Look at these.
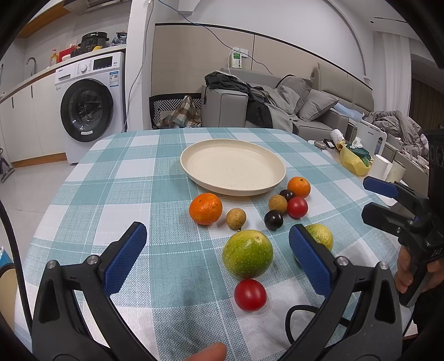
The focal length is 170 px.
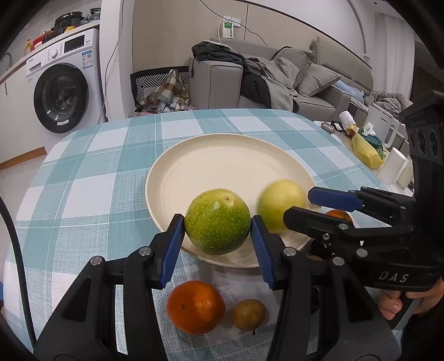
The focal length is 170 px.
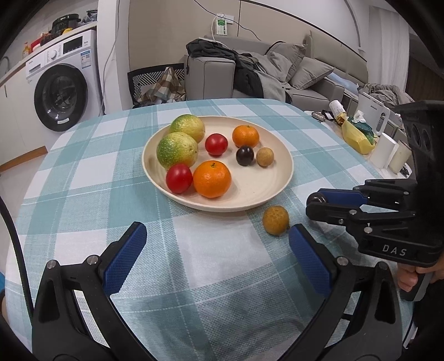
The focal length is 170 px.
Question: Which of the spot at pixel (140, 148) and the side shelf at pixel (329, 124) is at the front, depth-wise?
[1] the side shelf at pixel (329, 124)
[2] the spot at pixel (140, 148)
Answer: [2] the spot at pixel (140, 148)

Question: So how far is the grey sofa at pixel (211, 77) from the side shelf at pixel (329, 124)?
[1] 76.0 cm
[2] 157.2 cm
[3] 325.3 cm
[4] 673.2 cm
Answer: [1] 76.0 cm

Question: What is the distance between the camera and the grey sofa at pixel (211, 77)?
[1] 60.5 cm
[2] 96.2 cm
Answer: [2] 96.2 cm

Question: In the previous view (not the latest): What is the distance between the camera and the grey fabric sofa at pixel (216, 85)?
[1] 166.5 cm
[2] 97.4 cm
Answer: [2] 97.4 cm

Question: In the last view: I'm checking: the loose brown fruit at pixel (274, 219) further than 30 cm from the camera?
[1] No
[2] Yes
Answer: [1] No

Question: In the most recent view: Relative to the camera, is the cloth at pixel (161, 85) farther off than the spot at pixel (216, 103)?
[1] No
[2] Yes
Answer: [2] Yes

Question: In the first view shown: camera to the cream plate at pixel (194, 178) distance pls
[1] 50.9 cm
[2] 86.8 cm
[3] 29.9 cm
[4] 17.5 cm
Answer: [3] 29.9 cm

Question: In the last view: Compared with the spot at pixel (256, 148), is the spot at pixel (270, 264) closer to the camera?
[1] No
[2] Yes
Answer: [2] Yes

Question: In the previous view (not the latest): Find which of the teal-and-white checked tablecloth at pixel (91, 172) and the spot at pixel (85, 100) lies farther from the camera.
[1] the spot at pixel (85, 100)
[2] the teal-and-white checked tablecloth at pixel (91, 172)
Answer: [1] the spot at pixel (85, 100)

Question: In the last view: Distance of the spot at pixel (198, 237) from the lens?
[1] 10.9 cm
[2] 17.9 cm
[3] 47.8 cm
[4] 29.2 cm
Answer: [2] 17.9 cm

